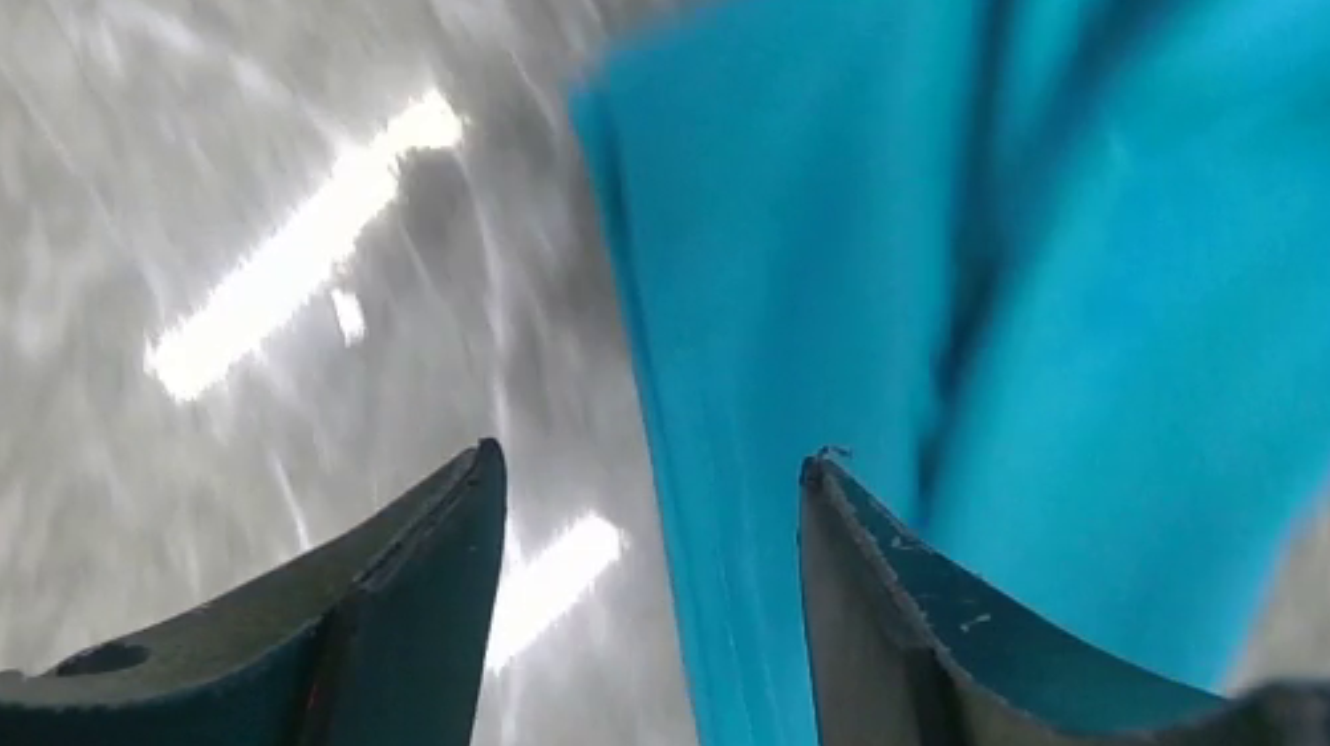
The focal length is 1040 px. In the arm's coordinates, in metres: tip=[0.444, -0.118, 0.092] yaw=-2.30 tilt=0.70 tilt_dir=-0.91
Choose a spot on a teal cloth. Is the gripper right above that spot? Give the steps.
Teal cloth: at (1071, 195)
Where the gripper would land: (613, 366)
Gap right in the picture ~ 0.089 m
Gap up in the picture ~ 0.038 m
Picture right, in the arm's axes = (cos(yaw), sin(yaw)) = (cos(-2.30), sin(-2.30)) = (-0.666, -0.746)
Picture up, in the arm's axes = (-sin(yaw), cos(yaw)) = (0.746, -0.666)
Move = gap right * picture right + gap up * picture up = 0.089 * (-0.666, -0.746) + 0.038 * (0.746, -0.666) = (-0.031, -0.092) m
Goal = tip + move = (0.444, -0.118) + (-0.031, -0.092) = (0.413, -0.210) m
Length of the move = sqrt((-0.031)**2 + (-0.092)**2) = 0.097 m
Lined up (within 0.02 m)? 0.097 >= 0.02, so no
